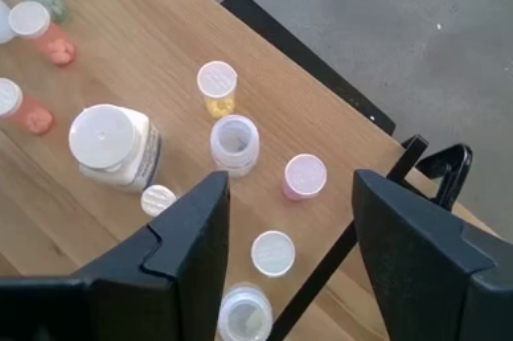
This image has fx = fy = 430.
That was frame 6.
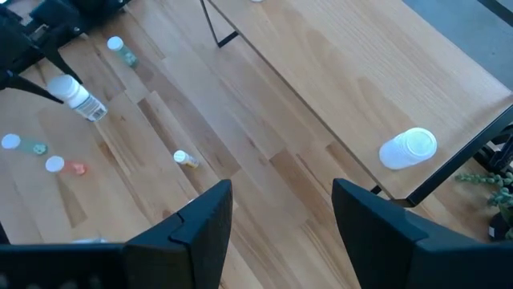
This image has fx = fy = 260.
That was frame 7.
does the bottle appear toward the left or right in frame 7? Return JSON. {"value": "left"}
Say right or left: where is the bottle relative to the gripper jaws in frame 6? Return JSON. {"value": "left"}
